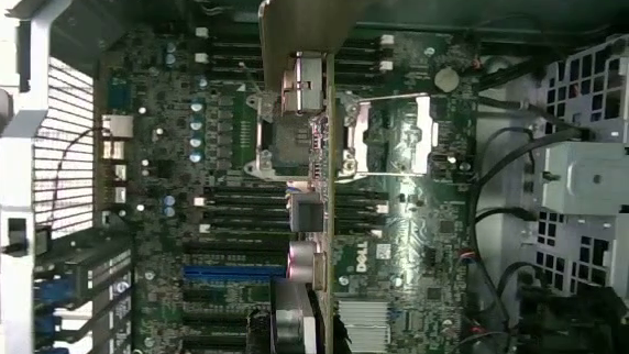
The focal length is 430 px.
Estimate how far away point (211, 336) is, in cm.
37.0
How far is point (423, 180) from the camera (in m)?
0.363
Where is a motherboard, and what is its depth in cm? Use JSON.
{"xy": [207, 176], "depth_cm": 36.1}
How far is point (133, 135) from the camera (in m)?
0.359
